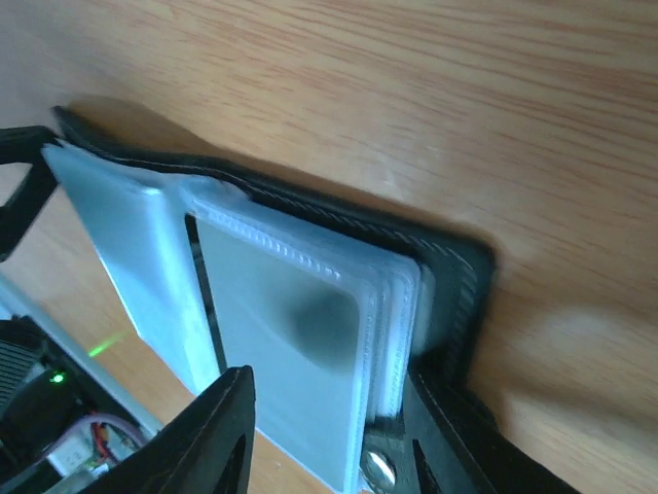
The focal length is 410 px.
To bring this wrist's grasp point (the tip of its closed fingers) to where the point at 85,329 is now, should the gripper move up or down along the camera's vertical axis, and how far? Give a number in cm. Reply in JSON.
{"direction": "down", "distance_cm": 3.3}

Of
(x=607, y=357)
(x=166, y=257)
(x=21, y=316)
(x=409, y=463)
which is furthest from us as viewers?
(x=21, y=316)

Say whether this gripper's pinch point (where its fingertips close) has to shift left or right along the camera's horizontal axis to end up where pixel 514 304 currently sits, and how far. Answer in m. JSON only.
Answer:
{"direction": "right", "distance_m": 0.034}

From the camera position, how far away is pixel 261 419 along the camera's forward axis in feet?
0.451

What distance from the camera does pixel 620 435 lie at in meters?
0.075

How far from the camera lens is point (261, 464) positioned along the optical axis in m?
0.216

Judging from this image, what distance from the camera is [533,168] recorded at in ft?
0.200

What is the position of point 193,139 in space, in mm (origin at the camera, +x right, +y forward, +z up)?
(-35, 108, 28)

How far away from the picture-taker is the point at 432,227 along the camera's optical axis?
7.7cm

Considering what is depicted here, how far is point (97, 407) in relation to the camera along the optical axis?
0.394 metres

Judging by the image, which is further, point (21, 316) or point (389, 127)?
point (21, 316)

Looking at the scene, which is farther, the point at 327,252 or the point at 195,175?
the point at 195,175

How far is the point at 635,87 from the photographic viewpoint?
0.049m

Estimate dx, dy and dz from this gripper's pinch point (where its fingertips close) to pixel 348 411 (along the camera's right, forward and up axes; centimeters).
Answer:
(0.5, 0.3, -0.7)

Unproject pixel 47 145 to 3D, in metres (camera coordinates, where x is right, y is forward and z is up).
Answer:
(-0.101, 0.146, 0.036)

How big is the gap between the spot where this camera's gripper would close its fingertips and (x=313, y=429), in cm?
2.7

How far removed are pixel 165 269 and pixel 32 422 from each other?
14.55 inches

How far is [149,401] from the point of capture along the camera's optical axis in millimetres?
303

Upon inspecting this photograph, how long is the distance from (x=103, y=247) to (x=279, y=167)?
9.2cm

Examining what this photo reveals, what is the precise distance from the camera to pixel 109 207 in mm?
125

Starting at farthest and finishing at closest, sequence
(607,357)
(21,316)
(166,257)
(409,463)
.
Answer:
(21,316) > (166,257) > (409,463) > (607,357)

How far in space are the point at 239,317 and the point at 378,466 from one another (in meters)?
0.054

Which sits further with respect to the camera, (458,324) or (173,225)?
(173,225)

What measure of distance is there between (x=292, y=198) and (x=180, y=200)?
3.1 cm

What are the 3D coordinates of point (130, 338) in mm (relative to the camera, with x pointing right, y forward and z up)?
(-119, 245, -57)

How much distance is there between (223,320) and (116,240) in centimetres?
4.9

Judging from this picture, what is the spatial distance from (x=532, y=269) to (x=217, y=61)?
0.077 m
